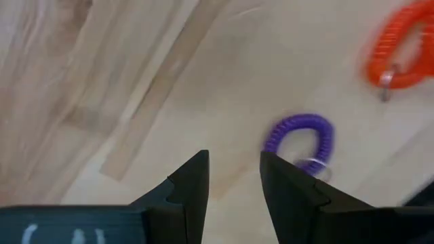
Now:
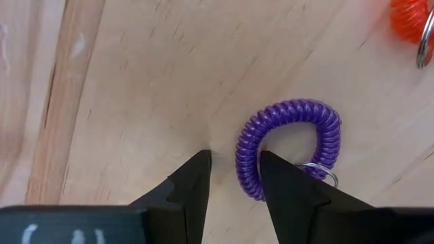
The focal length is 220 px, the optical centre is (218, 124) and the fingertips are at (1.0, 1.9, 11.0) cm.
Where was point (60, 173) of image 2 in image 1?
[132, 152]
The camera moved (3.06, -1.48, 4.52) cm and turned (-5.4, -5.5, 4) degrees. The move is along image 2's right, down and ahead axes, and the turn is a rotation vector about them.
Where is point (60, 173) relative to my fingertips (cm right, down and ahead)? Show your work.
Match in image 1: (132, 152)
Lens distortion: small
With the camera's turn undone = (132, 152) rotated by (5.4, 5.5, -4) degrees = (157, 136)
Shift in x = 157 - 60 = 97 px
Pixels from centre = 157 - 218 = -61 px
Depth = (focal length * move right - pixels from centre * move ahead) / shift = (220 * 3.06 - (-61) * 4.52) / 97 = (673.2 - (-275.72)) / 97 = 948.92 / 97 = 9.8 cm
Right of the camera ~ -7.2 cm
Down from the camera ~ 2.2 cm
From the fingertips = (right, down, depth) - fingertips = (-7.2, 2.2, 9.8) - (1.0, 1.9, 11.0) = (-8.2, 0.3, -1.2) cm
If I closed now, would that point be between the fingertips? no
